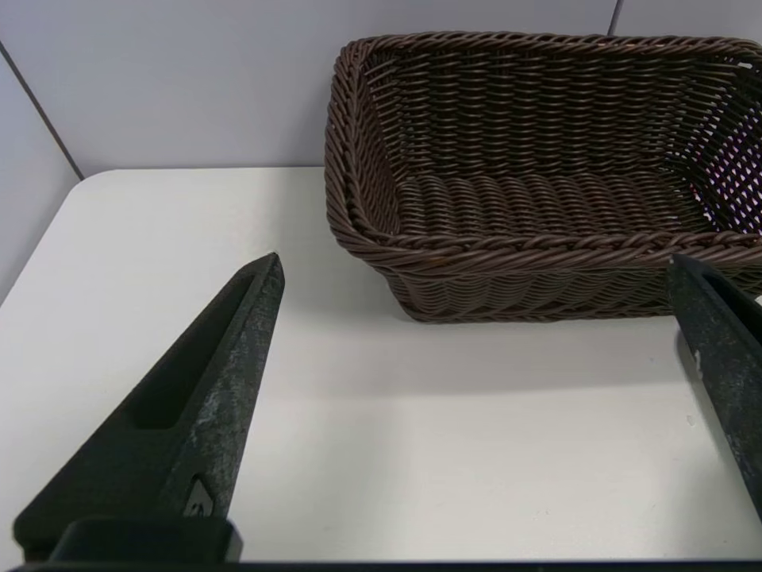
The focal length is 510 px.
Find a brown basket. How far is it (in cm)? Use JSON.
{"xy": [547, 160], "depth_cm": 39.2}
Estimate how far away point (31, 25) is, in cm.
32.4
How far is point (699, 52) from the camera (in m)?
0.345
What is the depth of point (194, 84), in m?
0.362
